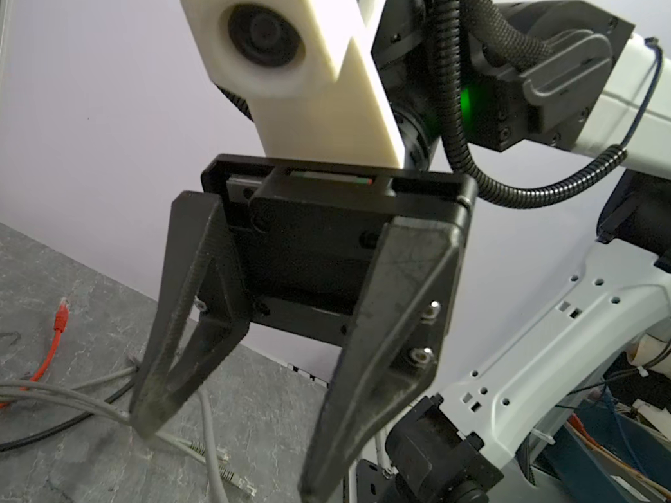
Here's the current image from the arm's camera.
* **closer: the point at <59, 237> or the point at <622, 199>:** The point at <622, 199>.
* **more distant of the point at <507, 344> / the point at <475, 185>:** The point at <507, 344>.
* **camera-to-point at <98, 82> distance:** 63.8 cm.
* **further back: the point at <531, 7> or the point at <18, 343>:** The point at <18, 343>.
